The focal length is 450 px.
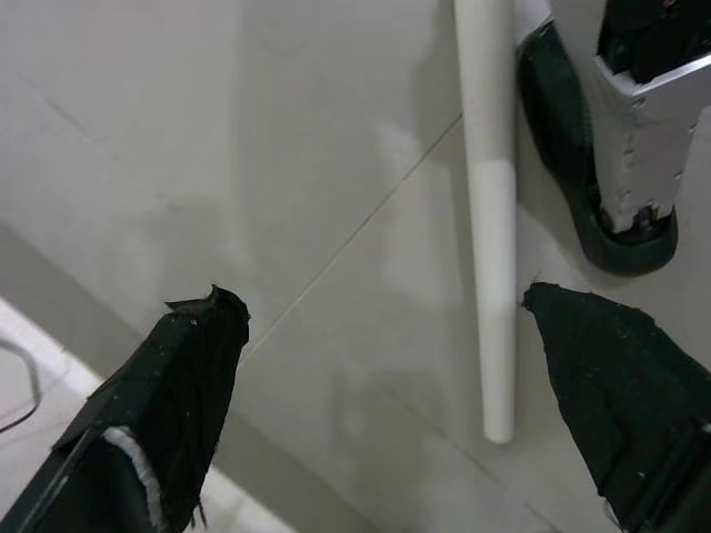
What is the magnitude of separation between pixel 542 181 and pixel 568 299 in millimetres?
363

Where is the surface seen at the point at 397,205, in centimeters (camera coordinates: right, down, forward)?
(3.8, -6.0, 45.8)

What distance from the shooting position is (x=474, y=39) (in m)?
0.333

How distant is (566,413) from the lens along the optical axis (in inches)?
3.59

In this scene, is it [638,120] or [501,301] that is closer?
[638,120]

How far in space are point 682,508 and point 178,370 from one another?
0.078 m

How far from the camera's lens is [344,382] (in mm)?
555

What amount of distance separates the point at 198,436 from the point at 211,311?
0.074 ft

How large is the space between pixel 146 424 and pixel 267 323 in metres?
0.505

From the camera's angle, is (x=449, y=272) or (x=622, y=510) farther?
(x=449, y=272)

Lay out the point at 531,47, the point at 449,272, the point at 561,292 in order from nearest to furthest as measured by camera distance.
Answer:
the point at 561,292, the point at 531,47, the point at 449,272

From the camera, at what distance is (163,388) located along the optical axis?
2.61 inches

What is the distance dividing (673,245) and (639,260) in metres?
0.029

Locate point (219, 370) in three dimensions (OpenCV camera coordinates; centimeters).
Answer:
(-2.6, 2.0, 8.5)

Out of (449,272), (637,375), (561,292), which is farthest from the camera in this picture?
(449,272)

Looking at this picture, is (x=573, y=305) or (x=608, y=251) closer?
(x=573, y=305)

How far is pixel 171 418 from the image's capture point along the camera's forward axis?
68 millimetres

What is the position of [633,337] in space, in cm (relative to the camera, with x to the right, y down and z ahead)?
(4.4, 1.1, 7.2)

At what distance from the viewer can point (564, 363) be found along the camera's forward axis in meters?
0.090

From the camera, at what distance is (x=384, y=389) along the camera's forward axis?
0.550 meters

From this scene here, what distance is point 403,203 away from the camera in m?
0.455

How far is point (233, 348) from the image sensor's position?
0.095 m

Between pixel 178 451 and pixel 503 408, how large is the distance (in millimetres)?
466
